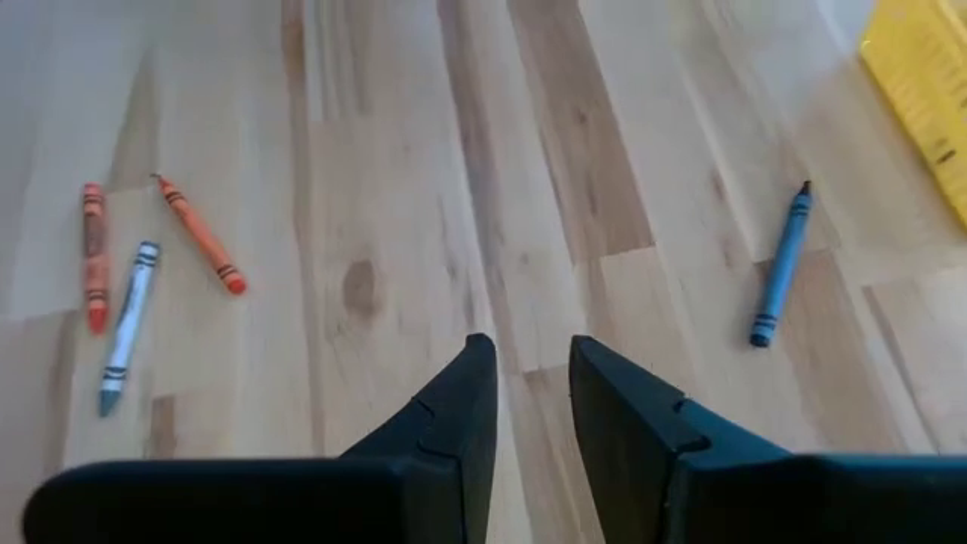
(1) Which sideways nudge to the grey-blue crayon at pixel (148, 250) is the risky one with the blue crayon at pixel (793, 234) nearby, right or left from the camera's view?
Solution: Right.
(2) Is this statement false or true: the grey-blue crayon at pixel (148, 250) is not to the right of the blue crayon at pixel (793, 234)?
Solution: True.
